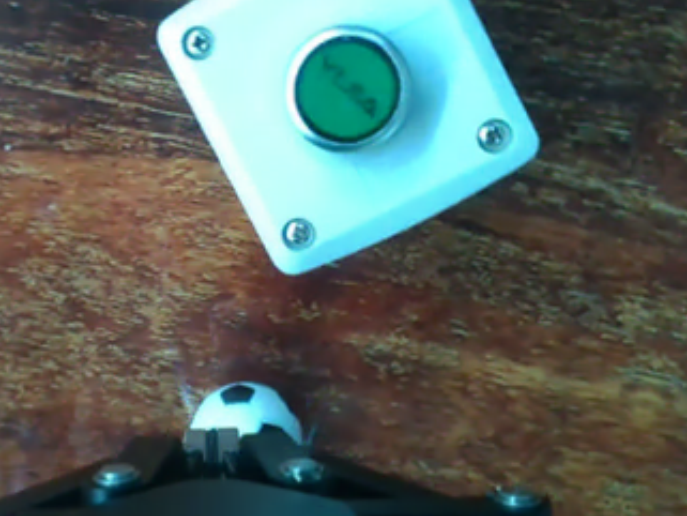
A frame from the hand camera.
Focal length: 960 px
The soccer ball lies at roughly twenty-nine centimetres from the camera.
